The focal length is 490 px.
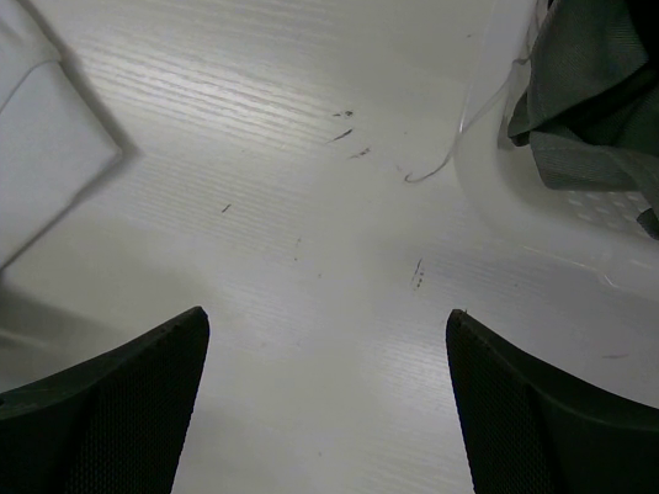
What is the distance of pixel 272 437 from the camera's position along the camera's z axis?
32.0cm

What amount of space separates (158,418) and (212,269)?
19.0 centimetres

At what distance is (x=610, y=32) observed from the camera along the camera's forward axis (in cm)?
17.4

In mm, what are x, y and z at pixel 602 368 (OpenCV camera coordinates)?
(159, 71, 272)

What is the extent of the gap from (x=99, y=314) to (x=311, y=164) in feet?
0.568

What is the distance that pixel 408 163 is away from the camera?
0.263m

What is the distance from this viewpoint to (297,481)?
325 mm

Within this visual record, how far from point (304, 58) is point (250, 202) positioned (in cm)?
8.5

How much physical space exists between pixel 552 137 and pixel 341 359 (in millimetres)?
183

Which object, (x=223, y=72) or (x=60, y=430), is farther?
(x=223, y=72)

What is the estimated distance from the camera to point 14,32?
0.273 meters

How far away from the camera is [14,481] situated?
0.064 metres

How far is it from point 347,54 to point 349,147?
4.8cm

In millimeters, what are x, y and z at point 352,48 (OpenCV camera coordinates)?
(12, -104, 254)

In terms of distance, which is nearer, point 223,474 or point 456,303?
point 456,303

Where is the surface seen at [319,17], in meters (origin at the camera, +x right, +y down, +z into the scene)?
(-0.005, -0.119, 0.253)

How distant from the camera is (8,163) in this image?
297 millimetres

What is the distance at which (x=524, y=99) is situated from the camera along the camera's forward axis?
0.549 feet

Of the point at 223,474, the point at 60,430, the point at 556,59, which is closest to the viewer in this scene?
the point at 60,430

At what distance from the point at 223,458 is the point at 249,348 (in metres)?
0.088

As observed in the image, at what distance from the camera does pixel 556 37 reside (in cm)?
16.9

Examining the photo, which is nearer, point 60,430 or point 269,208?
point 60,430

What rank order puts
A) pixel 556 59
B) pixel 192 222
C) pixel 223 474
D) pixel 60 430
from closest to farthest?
pixel 60 430 → pixel 556 59 → pixel 192 222 → pixel 223 474
